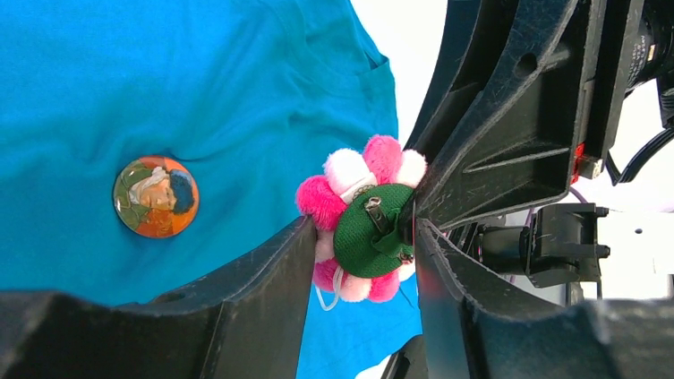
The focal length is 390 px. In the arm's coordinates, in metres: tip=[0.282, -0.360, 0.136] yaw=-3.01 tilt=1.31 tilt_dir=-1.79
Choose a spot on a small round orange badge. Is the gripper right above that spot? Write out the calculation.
Small round orange badge: at (157, 198)
Going straight down, the gripper lands at: (363, 225)
Error right in the image ≈ -0.030 m
Error up in the image ≈ 0.019 m
Image right, in the arm's axes = (cos(yaw), sin(yaw)) = (cos(-3.01), sin(-3.01)) = (-0.991, -0.131)
Image up, in the arm's axes = (-sin(yaw), cos(yaw)) = (0.131, -0.991)
Move = error right · image right + error up · image up = -0.030 · (-0.991, -0.131) + 0.019 · (0.131, -0.991) = (0.032, -0.015) m
New position = tip + move = (0.282, -0.360) + (0.032, -0.015) = (0.314, -0.375) m
Length of the move = √(0.032² + (-0.015)²) = 0.035 m
Lined up (within 0.02 m)? 0.035 ≥ 0.02, so no
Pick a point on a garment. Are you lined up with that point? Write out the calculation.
Garment: at (207, 64)
Going straight down, the gripper lands at: (363, 225)
Error right in the image ≈ -0.014 m
Error up in the image ≈ 0.104 m
Image right, in the arm's axes = (cos(yaw), sin(yaw)) = (cos(-3.01), sin(-3.01)) = (-0.991, -0.131)
Image up, in the arm's axes = (-sin(yaw), cos(yaw)) = (0.131, -0.991)
Move = error right · image right + error up · image up = -0.014 · (-0.991, -0.131) + 0.104 · (0.131, -0.991) = (0.027, -0.101) m
New position = tip + move = (0.282, -0.360) + (0.027, -0.101) = (0.309, -0.461) m
Length of the move = √(0.027² + (-0.101)²) = 0.105 m
Lined up (within 0.02 m)? 0.105 ≥ 0.02, so no
